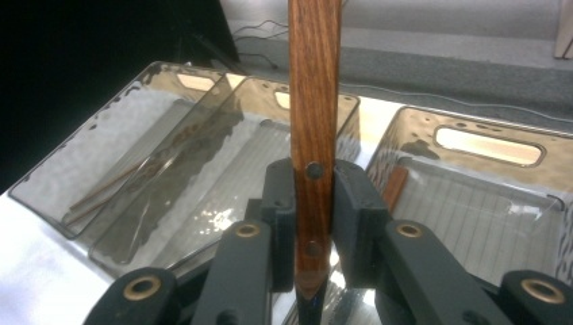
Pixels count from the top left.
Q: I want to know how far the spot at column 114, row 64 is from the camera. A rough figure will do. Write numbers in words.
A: one thousand one hundred forty-six millimetres
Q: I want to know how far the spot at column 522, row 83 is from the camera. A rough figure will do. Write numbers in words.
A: one thousand two hundred twenty-three millimetres
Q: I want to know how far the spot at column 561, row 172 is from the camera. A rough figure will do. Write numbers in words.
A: two hundred forty-nine millimetres
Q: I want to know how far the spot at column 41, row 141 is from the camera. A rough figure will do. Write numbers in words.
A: nine hundred seventy-three millimetres
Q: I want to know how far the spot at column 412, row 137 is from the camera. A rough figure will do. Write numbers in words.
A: three hundred eight millimetres
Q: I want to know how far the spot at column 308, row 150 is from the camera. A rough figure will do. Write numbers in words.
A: eighty-seven millimetres
